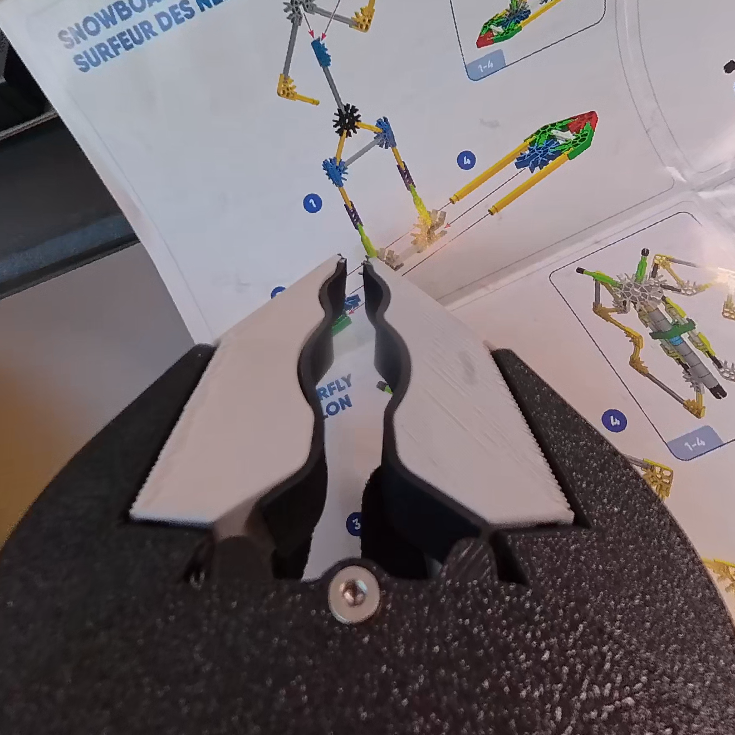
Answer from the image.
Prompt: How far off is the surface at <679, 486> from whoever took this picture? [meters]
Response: Approximately 0.136 meters.

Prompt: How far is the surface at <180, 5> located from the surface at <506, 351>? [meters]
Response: The distance is about 0.135 meters.

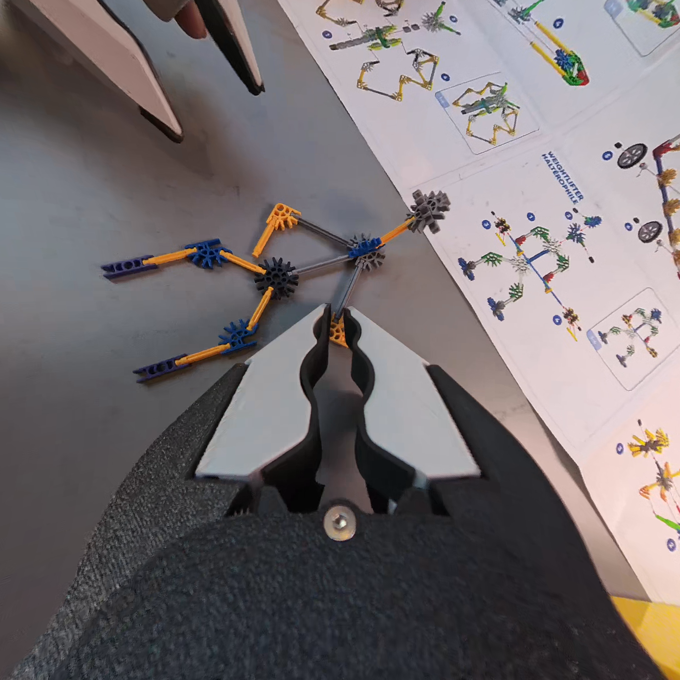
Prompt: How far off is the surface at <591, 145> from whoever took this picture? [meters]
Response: Approximately 0.216 meters.

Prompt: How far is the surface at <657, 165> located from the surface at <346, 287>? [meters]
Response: The distance is about 0.249 meters.

